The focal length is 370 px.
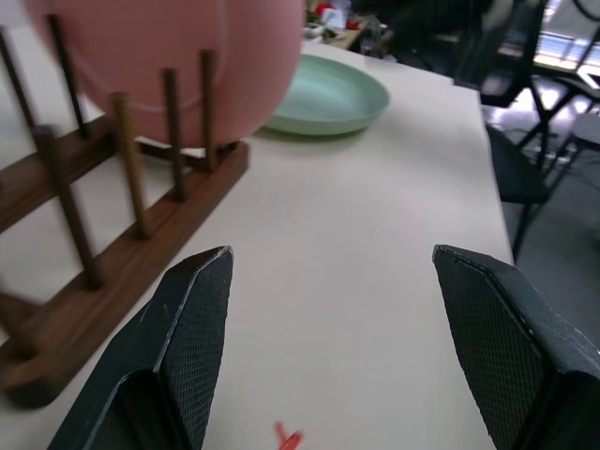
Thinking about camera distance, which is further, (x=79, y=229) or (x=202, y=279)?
(x=79, y=229)

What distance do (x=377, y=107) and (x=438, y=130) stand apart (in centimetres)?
7.6

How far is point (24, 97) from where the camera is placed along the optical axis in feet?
0.706

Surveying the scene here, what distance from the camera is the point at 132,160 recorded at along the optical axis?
16.8 centimetres

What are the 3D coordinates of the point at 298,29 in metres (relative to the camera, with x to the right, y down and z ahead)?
(-0.001, -0.114, 0.210)

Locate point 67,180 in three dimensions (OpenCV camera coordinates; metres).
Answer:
(-0.086, -0.017, 0.134)

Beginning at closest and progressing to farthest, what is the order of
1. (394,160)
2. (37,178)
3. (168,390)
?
(168,390), (37,178), (394,160)

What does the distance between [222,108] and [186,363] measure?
0.195m

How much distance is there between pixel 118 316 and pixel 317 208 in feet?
0.494

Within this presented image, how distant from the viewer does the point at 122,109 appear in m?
0.152

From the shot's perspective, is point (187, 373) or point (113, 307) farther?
point (113, 307)

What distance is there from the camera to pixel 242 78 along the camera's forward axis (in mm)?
216

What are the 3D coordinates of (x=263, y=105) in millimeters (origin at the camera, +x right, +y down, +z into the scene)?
(-24, -78, 237)

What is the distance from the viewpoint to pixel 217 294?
0.088 m

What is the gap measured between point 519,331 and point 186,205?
0.648ft

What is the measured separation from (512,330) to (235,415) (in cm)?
12.4

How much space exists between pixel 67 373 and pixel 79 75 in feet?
0.648

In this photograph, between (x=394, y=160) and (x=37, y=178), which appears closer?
(x=37, y=178)

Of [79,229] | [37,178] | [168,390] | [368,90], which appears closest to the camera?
[168,390]

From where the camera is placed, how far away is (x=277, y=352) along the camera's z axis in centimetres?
17.8

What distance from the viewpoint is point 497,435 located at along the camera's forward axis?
2.83 inches

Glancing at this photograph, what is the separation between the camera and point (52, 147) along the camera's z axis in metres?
0.125

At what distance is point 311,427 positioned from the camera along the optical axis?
0.153 m
